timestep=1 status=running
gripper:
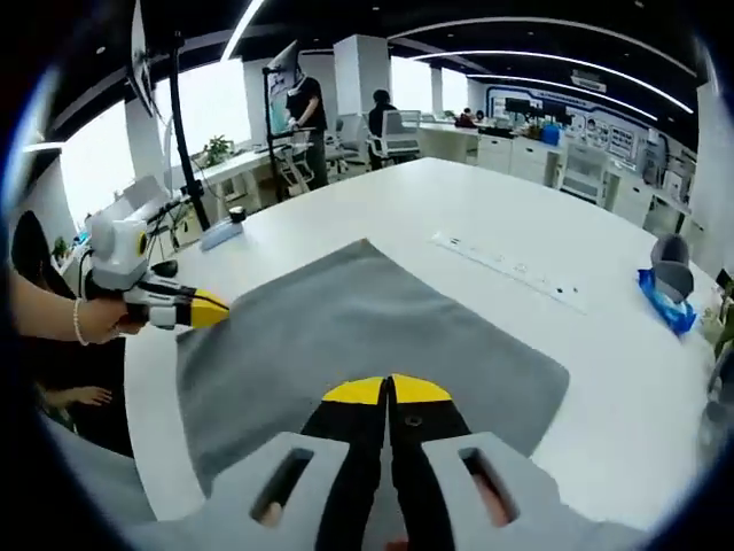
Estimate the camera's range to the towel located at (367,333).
0.9 ft

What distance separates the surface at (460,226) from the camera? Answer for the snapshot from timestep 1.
1.5 ft

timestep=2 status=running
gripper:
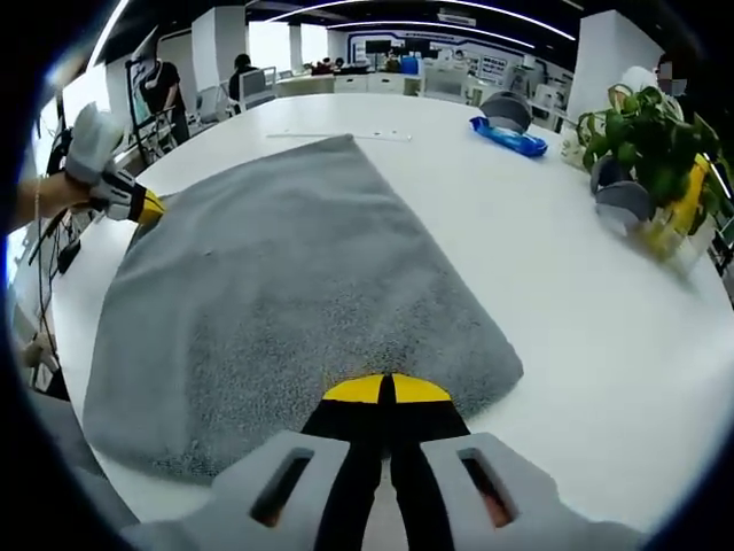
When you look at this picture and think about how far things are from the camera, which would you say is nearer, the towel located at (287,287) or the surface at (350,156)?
the towel located at (287,287)

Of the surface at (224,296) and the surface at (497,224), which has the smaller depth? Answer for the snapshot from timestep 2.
the surface at (224,296)

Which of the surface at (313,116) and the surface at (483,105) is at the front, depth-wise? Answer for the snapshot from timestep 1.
the surface at (313,116)

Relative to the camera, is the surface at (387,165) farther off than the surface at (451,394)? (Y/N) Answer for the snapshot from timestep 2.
Y

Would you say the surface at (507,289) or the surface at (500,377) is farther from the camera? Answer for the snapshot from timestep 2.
the surface at (507,289)

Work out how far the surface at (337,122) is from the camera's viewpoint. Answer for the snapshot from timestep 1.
10.9 ft

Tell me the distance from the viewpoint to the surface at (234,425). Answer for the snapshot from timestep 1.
0.5 ft

